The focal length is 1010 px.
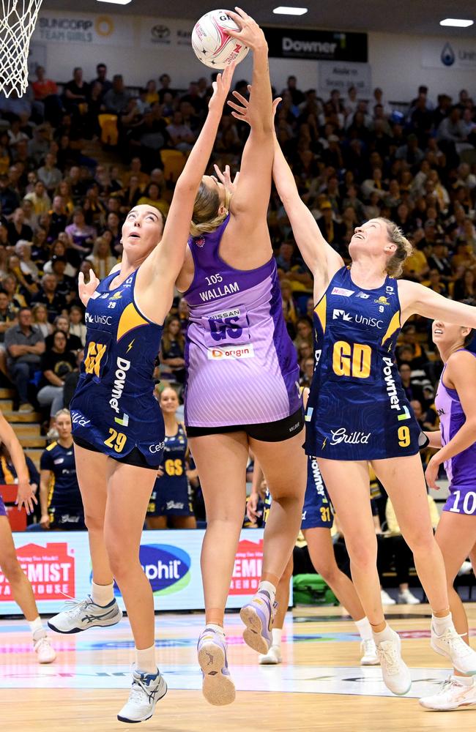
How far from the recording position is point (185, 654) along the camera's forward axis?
25.8 feet

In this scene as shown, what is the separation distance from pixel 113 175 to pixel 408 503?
12942 millimetres

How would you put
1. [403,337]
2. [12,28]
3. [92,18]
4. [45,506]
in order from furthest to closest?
1. [92,18]
2. [403,337]
3. [45,506]
4. [12,28]

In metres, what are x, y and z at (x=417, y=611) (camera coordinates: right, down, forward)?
(1.97, 2.69, 11.03)

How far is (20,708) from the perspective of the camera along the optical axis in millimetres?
5414

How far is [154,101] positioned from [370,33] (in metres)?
5.29

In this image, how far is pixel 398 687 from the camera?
4953 mm

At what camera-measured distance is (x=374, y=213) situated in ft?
60.7

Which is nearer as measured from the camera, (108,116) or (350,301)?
(350,301)

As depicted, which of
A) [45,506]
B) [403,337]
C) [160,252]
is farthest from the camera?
[403,337]

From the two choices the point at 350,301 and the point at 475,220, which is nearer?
the point at 350,301

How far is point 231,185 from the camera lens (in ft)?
16.2

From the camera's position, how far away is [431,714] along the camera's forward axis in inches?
202

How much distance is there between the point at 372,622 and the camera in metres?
5.00

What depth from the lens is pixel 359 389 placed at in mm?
5059

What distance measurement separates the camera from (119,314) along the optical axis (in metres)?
4.74

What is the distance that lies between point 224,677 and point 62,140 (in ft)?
46.3

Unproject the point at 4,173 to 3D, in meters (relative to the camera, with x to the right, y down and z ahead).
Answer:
(-3.80, -3.14, 16.36)

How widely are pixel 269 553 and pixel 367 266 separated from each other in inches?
62.4

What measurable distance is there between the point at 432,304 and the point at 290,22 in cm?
1607

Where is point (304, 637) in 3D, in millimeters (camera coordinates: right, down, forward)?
(591, 2418, 8969)

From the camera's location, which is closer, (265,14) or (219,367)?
(219,367)

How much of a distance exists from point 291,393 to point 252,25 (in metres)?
1.72
